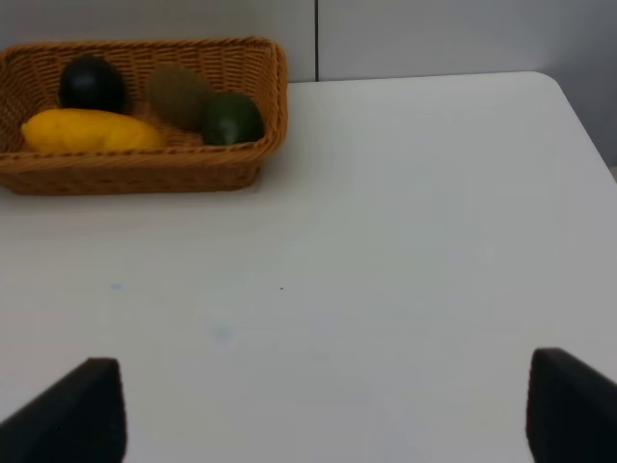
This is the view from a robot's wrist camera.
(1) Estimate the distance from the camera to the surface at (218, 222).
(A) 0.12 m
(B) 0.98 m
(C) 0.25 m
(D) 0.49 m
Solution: (D) 0.49 m
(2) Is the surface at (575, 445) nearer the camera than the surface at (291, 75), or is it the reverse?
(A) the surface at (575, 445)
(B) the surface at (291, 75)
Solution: (A) the surface at (575, 445)
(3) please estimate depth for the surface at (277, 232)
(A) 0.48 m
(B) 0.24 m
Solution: (A) 0.48 m
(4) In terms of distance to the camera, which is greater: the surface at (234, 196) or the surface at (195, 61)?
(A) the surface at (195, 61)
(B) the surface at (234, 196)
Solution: (A) the surface at (195, 61)
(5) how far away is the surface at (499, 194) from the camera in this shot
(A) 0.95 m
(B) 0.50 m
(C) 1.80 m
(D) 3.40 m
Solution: (B) 0.50 m
